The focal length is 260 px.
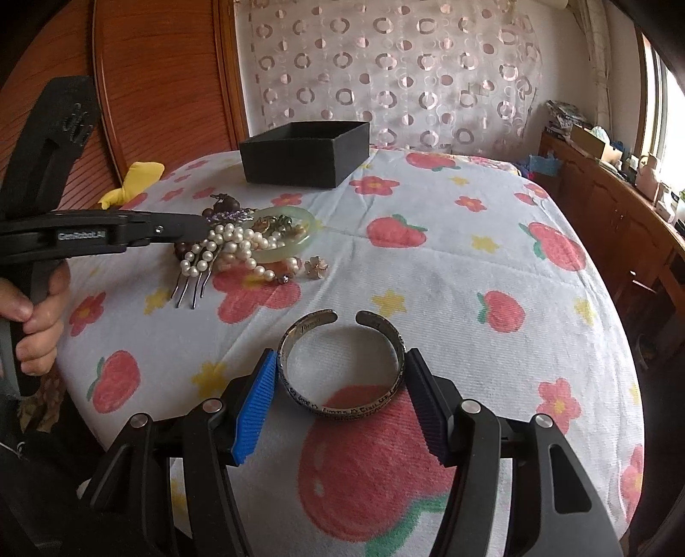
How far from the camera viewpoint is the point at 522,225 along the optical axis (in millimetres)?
218

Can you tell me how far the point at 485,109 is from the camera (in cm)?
140.6

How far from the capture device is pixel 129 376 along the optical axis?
0.12 m

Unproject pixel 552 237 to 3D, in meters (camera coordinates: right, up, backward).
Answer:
(0.218, 0.054, -0.205)

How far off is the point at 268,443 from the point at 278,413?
0.02 meters

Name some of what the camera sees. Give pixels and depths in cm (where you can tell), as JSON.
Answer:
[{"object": "yellow plush toy", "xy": [136, 180], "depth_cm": 52.9}, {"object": "pearl hair comb", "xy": [222, 249], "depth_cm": 17.4}, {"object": "small flower earring", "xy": [316, 268], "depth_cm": 17.0}, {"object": "wooden headboard", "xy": [162, 86]}, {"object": "silver cuff bracelet", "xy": [343, 407]}]

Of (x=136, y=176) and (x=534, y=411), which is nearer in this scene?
(x=534, y=411)

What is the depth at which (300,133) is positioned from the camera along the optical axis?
349 millimetres

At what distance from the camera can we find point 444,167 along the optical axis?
32.8 centimetres

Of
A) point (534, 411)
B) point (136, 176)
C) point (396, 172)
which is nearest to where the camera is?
point (534, 411)

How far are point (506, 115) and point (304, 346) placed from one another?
7.201 ft

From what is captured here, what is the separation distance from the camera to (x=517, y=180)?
31.3 centimetres

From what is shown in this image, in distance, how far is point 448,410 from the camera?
7.2cm

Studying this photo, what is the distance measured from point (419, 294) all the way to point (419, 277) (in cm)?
1.5

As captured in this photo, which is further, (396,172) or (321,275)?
(396,172)

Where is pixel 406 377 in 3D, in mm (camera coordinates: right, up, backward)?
(29, -40, -112)

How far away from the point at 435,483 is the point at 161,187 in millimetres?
535

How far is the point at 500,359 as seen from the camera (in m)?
0.12
